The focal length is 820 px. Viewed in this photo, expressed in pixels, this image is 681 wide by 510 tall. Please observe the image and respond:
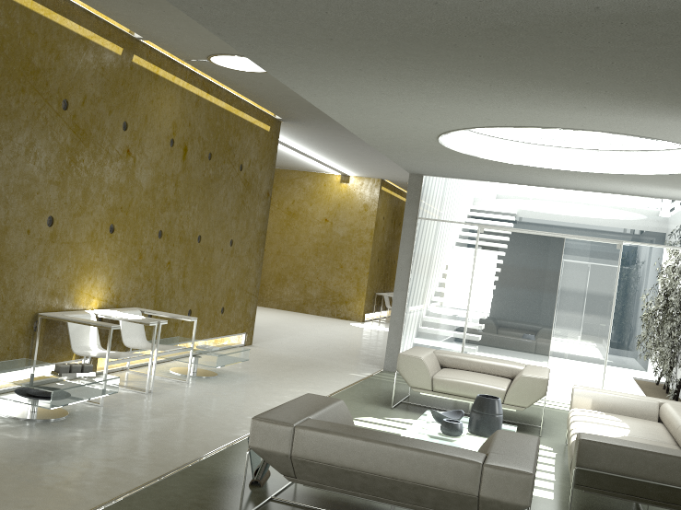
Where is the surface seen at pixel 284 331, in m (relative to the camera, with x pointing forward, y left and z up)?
(14.34, 0.99, -1.35)

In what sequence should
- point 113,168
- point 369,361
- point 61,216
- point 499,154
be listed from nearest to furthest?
point 61,216
point 113,168
point 499,154
point 369,361

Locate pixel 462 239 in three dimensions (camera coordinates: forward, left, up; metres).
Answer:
(10.94, -1.61, 0.20)

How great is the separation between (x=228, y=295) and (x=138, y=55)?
12.7ft

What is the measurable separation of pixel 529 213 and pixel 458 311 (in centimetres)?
158

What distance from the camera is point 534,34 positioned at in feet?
13.4

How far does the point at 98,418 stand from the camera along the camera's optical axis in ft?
20.3

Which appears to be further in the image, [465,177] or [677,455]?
[465,177]

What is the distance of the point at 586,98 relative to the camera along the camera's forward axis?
17.6 feet

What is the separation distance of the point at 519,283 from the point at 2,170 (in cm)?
676

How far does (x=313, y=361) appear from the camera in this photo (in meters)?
11.1

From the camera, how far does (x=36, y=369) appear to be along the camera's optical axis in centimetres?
622

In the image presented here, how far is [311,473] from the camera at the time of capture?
14.3ft

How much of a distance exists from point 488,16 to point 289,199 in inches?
604

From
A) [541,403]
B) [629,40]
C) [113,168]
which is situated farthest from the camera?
[541,403]

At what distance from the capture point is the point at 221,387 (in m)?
8.22

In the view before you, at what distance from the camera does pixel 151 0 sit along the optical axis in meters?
6.43

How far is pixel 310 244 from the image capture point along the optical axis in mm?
18969

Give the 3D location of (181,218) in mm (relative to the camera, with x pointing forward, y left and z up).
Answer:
(9214, 1803, 414)

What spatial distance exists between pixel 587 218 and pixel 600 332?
1.45 m

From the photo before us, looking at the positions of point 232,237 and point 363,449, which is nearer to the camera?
point 363,449

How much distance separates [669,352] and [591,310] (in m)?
1.28

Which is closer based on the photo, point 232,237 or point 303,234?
point 232,237
